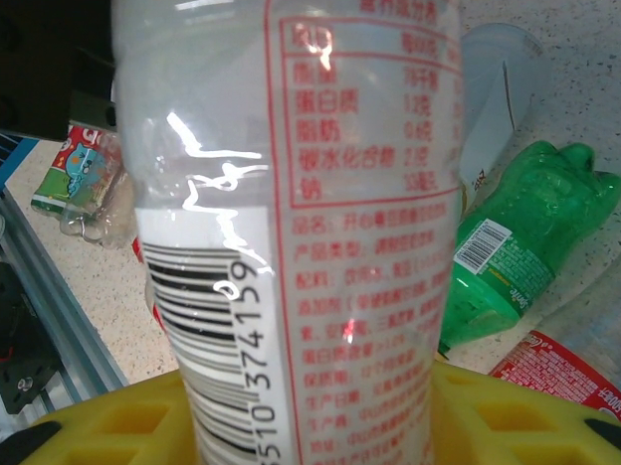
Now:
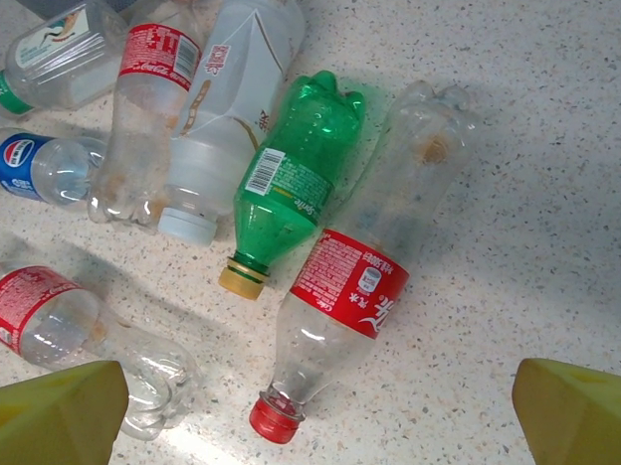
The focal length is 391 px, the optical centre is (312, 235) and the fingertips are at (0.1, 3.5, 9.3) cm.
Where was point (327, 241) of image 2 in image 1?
[547, 354]
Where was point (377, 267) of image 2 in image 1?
[616, 412]
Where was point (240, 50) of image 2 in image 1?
[477, 100]
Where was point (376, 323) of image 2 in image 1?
out of view
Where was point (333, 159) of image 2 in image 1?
[563, 247]
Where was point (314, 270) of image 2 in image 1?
[523, 384]
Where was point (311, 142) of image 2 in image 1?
[545, 225]
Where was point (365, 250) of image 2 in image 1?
[603, 385]
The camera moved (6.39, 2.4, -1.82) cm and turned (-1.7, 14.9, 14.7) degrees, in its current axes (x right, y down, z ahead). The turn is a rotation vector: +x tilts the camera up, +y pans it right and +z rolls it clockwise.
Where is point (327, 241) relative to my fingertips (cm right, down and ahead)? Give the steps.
In image 1: (547, 354)
Lens distortion: small
With the camera's turn undone = (547, 354) rotated by (1.7, -14.9, -14.7) degrees = (442, 285)
Parallax in x = 442 - 327 = 115 px
Pixels from centre = 442 - 312 = 130 px
Depth = (focal length × move right - pixels from centre × move ahead) / parallax = (391 × 6.39 - 130 × (-1.82)) / 115 = (2498.49 - (-236.6)) / 115 = 2735.09 / 115 = 23.8 cm
Right of the camera = (x - centre x) × depth / focal length = (327 - 312) × 23.8 / 391 = 0.9 cm
Down from the camera = (y - centre y) × depth / focal length = (241 - 235) × 23.8 / 391 = 0.4 cm
From the fingertips = (right, down, depth) - fingertips = (0.9, 0.4, 23.8) - (0.1, 3.5, 9.3) = (0.8, -3.1, 14.5) cm
Is that point where the fingertips would close? no
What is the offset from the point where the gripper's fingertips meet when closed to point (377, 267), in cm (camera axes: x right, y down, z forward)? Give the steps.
In image 1: (616, 412)
Lens distortion: small
With the camera's turn undone = (616, 412) rotated by (1.7, -14.9, -14.7) degrees = (503, 315)
Parallax in x = 503 - 377 = 126 px
Pixels from centre = 503 - 312 = 191 px
Depth = (focal length × move right - pixels from centre × move ahead) / parallax = (391 × 6.39 - 191 × (-1.82)) / 126 = (2498.49 - (-347.62)) / 126 = 2846.11 / 126 = 22.6 cm
Right of the camera = (x - centre x) × depth / focal length = (377 - 312) × 22.6 / 391 = 3.8 cm
Down from the camera = (y - centre y) × depth / focal length = (267 - 235) × 22.6 / 391 = 1.8 cm
From the fingertips = (right, down, depth) - fingertips = (3.8, 1.8, 22.6) - (0.1, 3.5, 9.3) = (3.7, -1.7, 13.3) cm
Is that point where the fingertips would close? no
